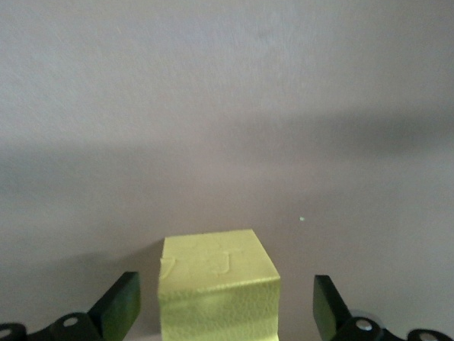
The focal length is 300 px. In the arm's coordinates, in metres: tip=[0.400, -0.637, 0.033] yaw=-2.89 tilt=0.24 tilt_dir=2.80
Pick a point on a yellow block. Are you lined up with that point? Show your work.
Yellow block: pixel (219, 292)
Where the gripper would land: (227, 289)
Offset right in the image ≈ -0.007 m
Offset up in the image ≈ 0.013 m
Image right, in the arm's axes = (cos(yaw), sin(yaw)) = (cos(-2.89), sin(-2.89)) = (-0.969, -0.249)
Image up, in the arm's axes = (-sin(yaw), cos(yaw)) = (0.249, -0.969)
Move = offset right × image right + offset up × image up = -0.007 × (-0.969, -0.249) + 0.013 × (0.249, -0.969) = (0.010, -0.011) m
Goal = tip + move = (0.400, -0.637) + (0.010, -0.011) = (0.410, -0.648) m
Distance to move = √(0.010² + (-0.011)²) = 0.015 m
Lined up (within 0.02 m)? 0.015 < 0.02, so yes
